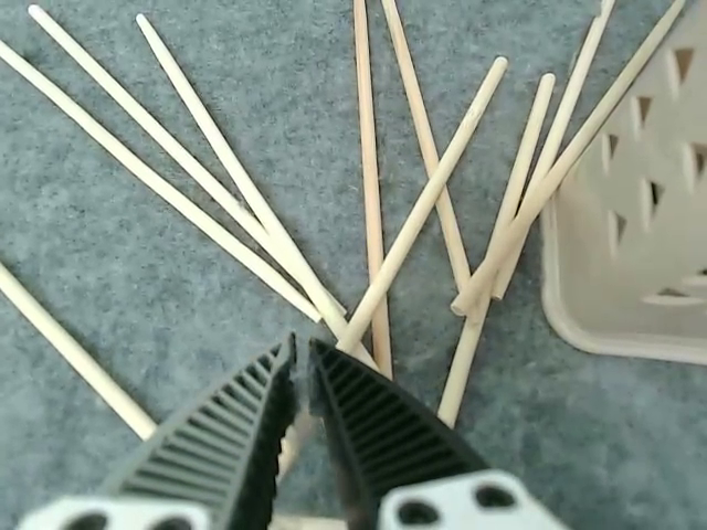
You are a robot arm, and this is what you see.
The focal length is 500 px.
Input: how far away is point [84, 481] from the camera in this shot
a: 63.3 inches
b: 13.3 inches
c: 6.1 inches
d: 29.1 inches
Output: c: 6.1 inches
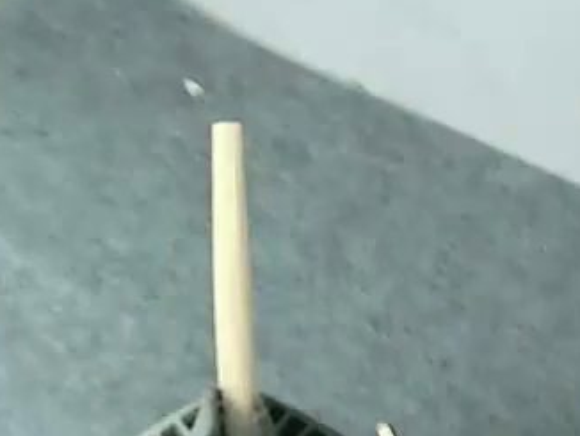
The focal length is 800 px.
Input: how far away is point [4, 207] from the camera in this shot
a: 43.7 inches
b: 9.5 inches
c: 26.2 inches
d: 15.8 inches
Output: d: 15.8 inches
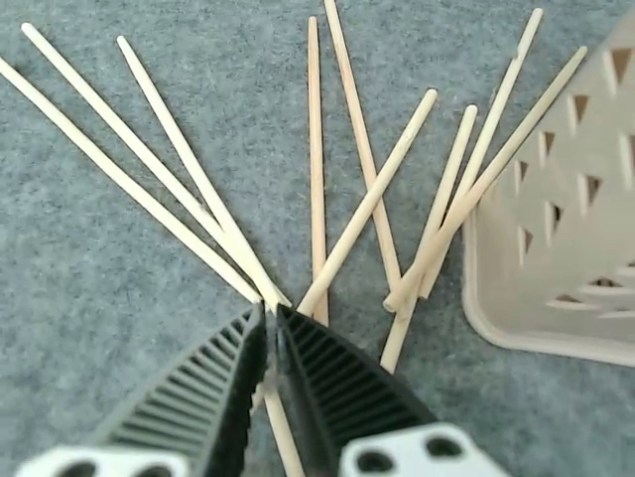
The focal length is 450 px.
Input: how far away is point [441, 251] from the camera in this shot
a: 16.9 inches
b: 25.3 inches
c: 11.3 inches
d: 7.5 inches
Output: d: 7.5 inches
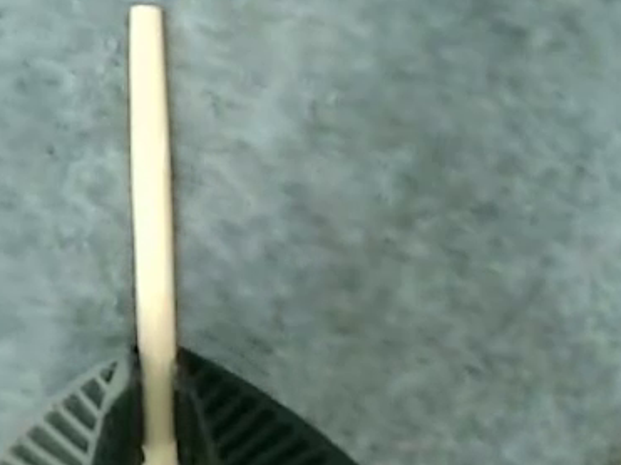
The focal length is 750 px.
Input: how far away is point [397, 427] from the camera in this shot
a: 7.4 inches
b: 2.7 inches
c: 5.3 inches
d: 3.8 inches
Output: c: 5.3 inches
